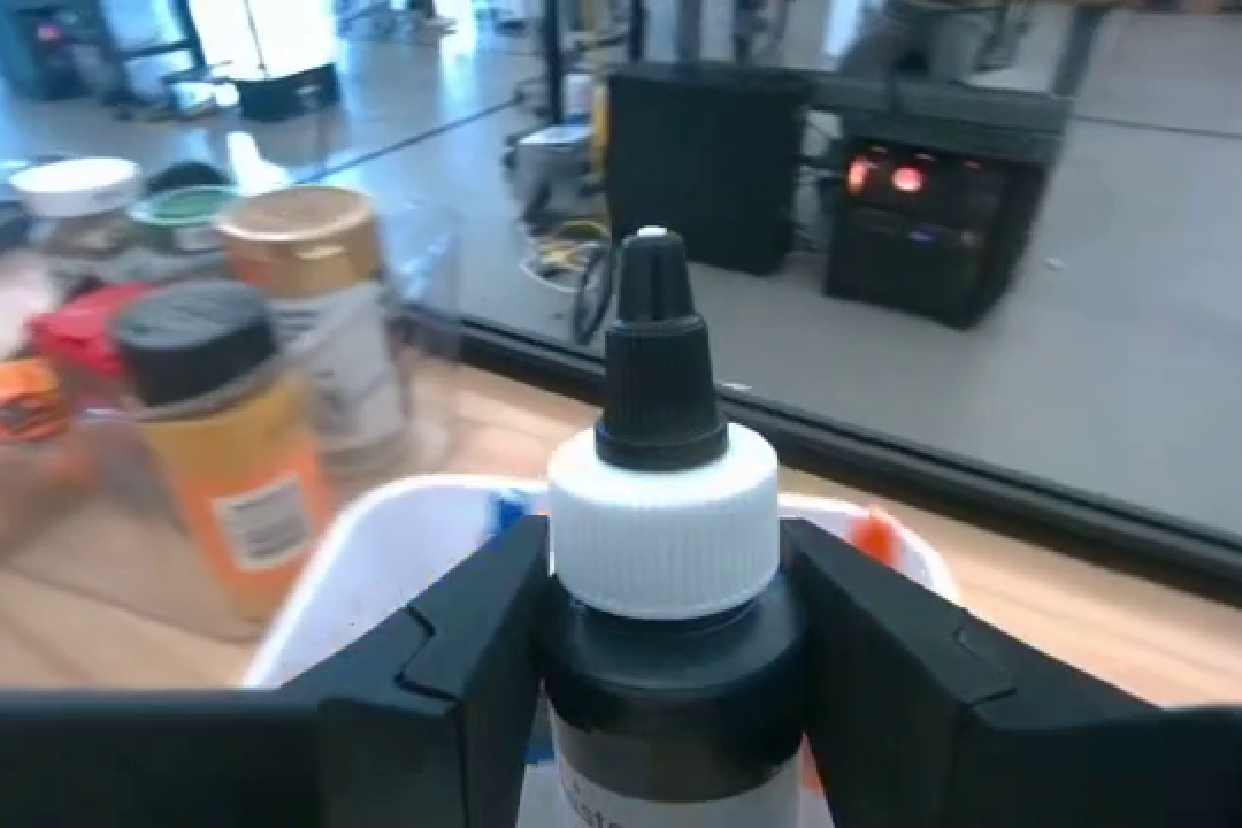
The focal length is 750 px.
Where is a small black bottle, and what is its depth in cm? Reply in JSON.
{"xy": [675, 622], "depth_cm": 8.2}
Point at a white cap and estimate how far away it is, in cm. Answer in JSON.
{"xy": [665, 537], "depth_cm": 7.9}
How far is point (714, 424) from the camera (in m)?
0.085
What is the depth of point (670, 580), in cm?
8.0
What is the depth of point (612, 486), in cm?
8.1
